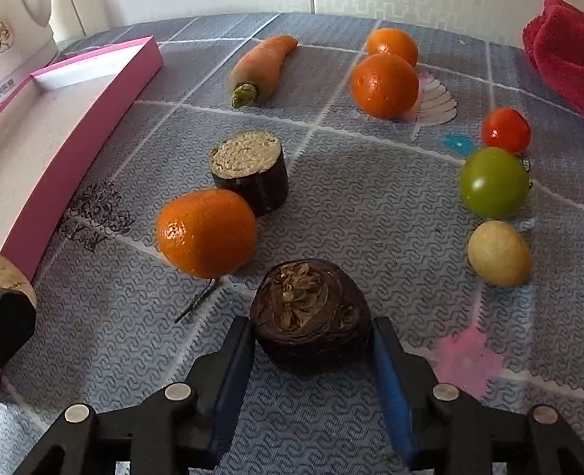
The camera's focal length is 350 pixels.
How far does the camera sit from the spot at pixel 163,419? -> About 6.8 centimeters.
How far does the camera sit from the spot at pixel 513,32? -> About 23.9 centimeters.
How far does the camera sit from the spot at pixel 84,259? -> About 16.3 centimeters.
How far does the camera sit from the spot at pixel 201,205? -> About 12.6 centimeters.
